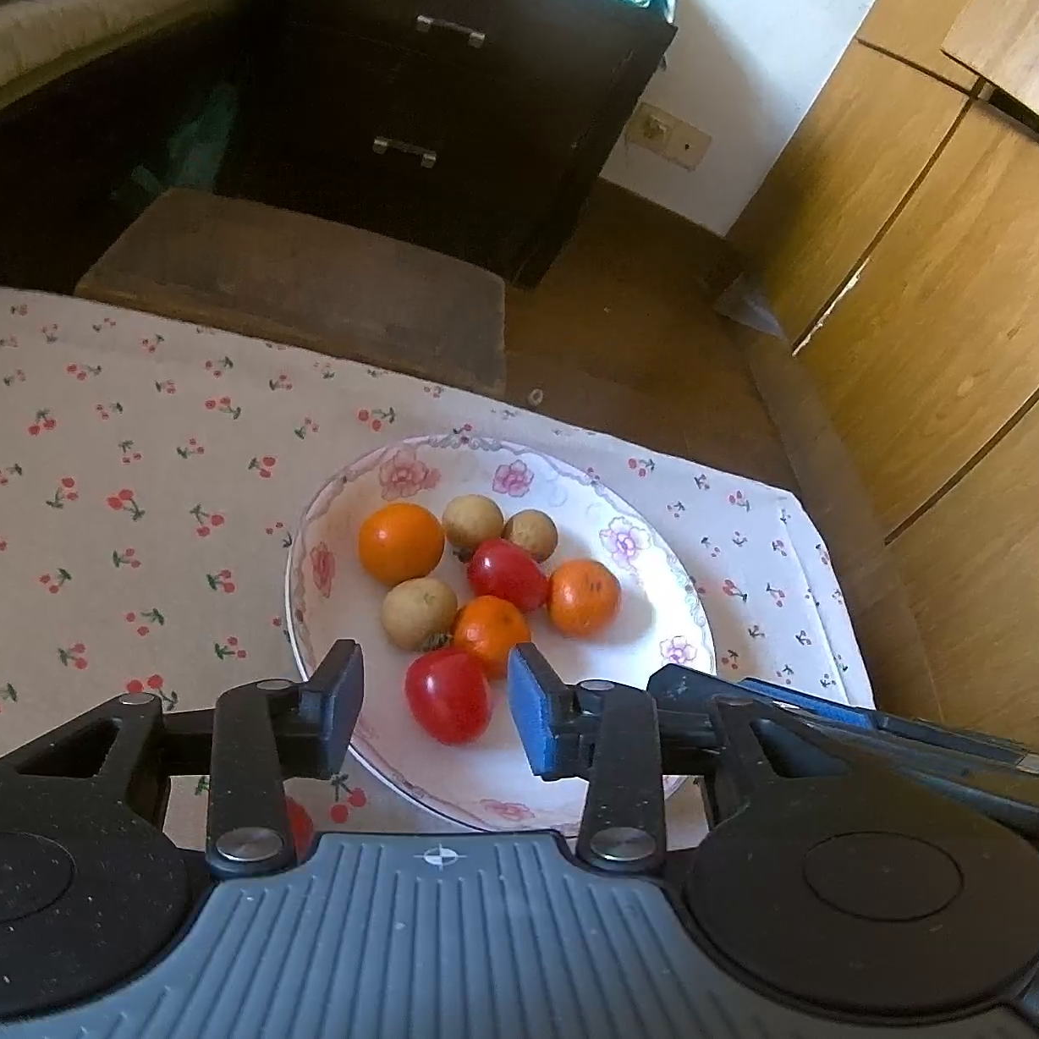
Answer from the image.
The red tomato at (448, 697) is the goal: which vertical direction on screen gets the cherry-print cloth at (58, 514) there?
down
camera-relative depth of the dark drawer chest versus the cherry-print cloth at (58, 514): closer or farther?
farther
Is the red tomato at (448, 697) too wide for fingers limited to a 3.9 cm opening? Yes or no?
no
To bring the dark drawer chest to the cherry-print cloth at (58, 514), is the motion to the right or to the left in the image?
left
right or left: where does the red tomato at (448, 697) have to go to get to the cherry-print cloth at (58, 514)?
left
In the image, should the red tomato at (448, 697) move up or down to reach the dark drawer chest?
up
To get the red tomato at (448, 697) over to the dark drawer chest, would it have to move closer to the camera or farther from the camera?
farther
